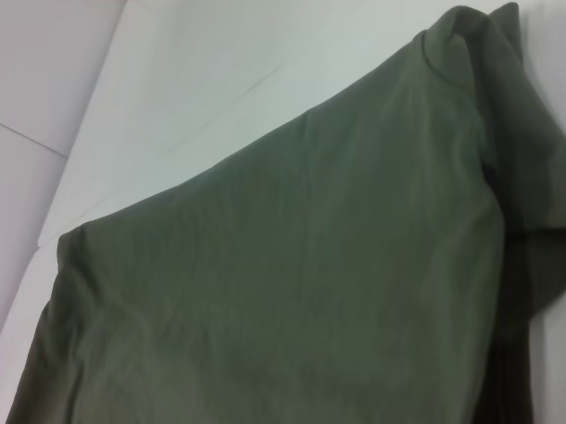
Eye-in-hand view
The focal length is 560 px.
> Quick one: depth of the surface at (373, 240) in cm? Round it.
28 centimeters
> Which is closer to where the photo was taken from, the surface at (56, 195) or the surface at (223, 248)?
The surface at (223, 248)
> In this picture, how far from the camera is the surface at (68, 217) in cm? Round it.
83 centimeters
> Estimate how far from the lens the surface at (56, 66) is. I need it in cm. Round it.
105 centimeters
> distance from camera to the surface at (542, 405) in cm? Round it.
20 centimeters
